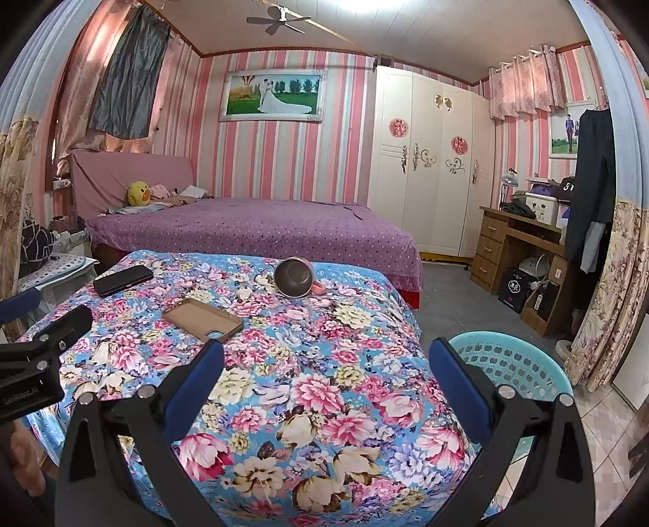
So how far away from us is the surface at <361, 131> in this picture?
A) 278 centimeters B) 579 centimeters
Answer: A) 278 centimeters
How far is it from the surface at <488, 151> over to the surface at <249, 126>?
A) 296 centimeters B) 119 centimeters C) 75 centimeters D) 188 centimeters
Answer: A) 296 centimeters
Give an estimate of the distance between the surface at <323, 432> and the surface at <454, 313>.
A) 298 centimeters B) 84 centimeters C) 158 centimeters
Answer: C) 158 centimeters
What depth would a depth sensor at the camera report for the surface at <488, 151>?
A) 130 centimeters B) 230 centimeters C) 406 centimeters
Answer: B) 230 centimeters
